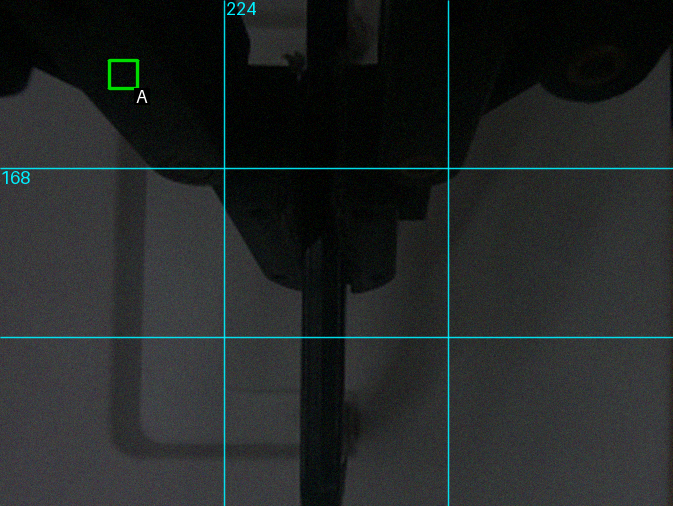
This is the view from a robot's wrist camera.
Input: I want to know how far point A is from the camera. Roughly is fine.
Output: 6 cm
